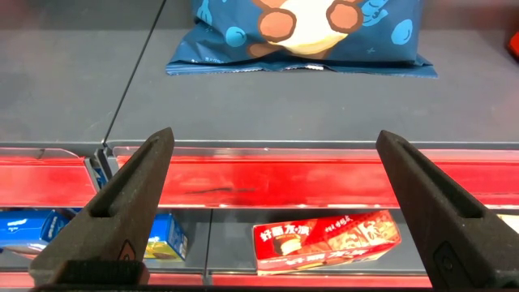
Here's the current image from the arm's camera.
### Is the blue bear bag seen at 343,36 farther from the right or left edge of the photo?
left

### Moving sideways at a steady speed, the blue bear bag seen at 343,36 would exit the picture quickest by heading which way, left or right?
right

